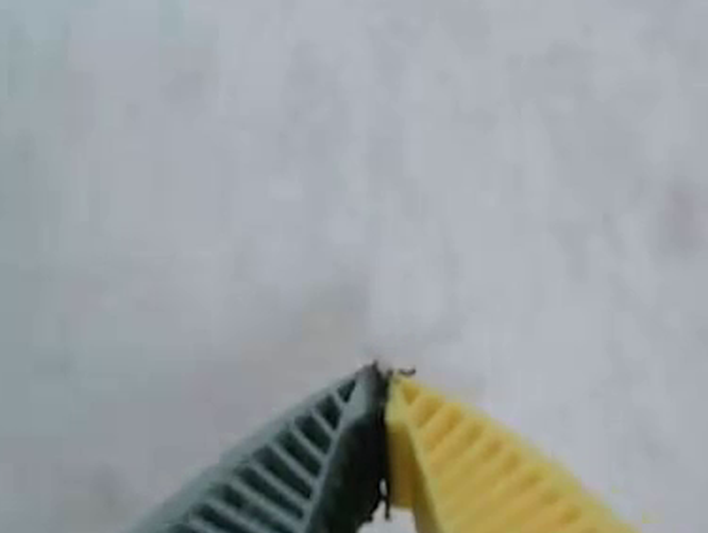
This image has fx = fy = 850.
pixel 227,348 depth (from camera) ... 16.8 centimetres
pixel 287,57 depth ... 18.3 centimetres
pixel 423,473–pixel 227,348 distance ... 6.9 centimetres
